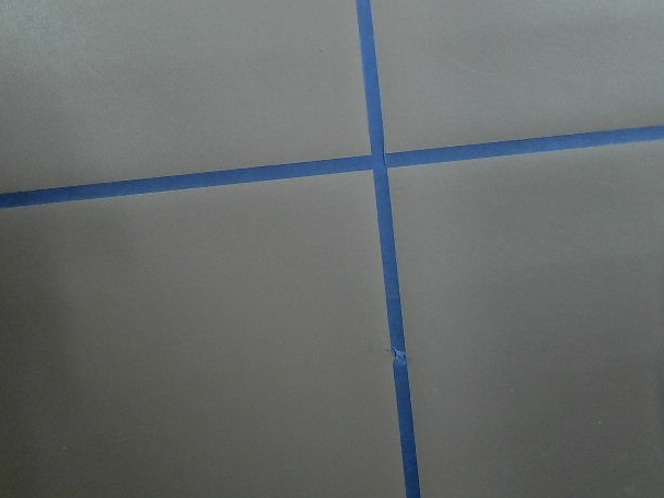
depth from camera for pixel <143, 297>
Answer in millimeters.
Approximately 349 mm
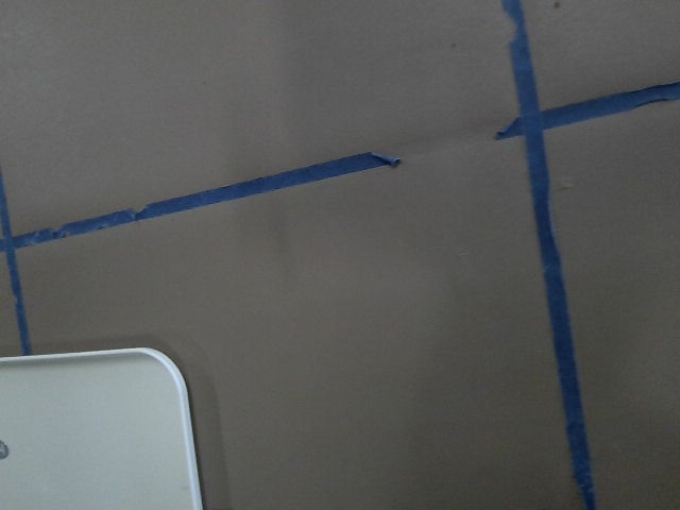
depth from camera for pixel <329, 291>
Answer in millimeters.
Approximately 309 mm
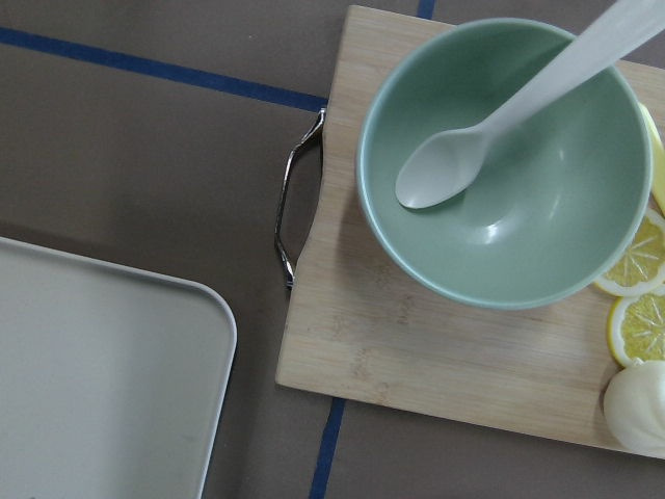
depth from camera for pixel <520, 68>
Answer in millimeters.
Approximately 244 mm
